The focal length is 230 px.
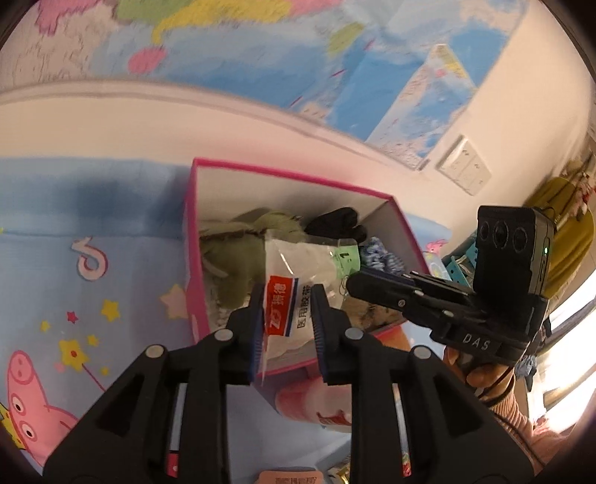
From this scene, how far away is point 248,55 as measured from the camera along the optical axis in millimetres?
159

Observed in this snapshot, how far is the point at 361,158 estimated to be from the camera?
0.978 ft

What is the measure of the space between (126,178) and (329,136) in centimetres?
24.1

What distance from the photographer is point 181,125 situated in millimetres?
198

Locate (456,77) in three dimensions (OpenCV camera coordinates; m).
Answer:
(0.233, -0.218, 0.197)

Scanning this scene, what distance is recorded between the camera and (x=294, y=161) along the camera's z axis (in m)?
0.278

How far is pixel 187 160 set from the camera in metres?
0.232

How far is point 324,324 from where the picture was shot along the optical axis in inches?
3.40

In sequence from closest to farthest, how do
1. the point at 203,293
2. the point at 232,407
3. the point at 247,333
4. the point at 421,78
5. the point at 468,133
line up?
1. the point at 247,333
2. the point at 203,293
3. the point at 232,407
4. the point at 421,78
5. the point at 468,133

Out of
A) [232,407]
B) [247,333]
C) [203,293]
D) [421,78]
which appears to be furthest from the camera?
[421,78]

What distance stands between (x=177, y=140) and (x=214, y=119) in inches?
1.83

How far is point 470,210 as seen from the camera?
52.8cm

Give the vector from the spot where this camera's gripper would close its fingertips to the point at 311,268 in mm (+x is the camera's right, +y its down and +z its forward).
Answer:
(12, -16, -8)

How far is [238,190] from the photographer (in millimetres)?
223

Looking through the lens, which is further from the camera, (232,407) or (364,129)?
(364,129)

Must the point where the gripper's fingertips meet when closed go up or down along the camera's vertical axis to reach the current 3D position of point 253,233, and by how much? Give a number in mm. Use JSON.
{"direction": "up", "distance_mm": 36}

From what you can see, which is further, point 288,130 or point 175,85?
point 288,130

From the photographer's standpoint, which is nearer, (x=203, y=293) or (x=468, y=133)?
(x=203, y=293)

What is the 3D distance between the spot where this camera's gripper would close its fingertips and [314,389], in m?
0.082

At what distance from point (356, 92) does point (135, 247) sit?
0.979 ft

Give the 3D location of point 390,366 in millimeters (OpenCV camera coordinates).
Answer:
(35, 45, 64)

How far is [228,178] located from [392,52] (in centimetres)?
22.8

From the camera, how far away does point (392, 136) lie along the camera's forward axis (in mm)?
275

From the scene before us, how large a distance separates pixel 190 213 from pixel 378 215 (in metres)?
0.282

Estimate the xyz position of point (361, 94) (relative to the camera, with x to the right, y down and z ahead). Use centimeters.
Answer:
(8.2, -15.9, 21.6)

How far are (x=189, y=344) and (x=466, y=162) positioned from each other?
539mm

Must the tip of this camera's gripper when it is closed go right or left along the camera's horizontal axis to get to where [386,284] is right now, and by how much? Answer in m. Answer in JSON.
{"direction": "right", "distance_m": 0.063}
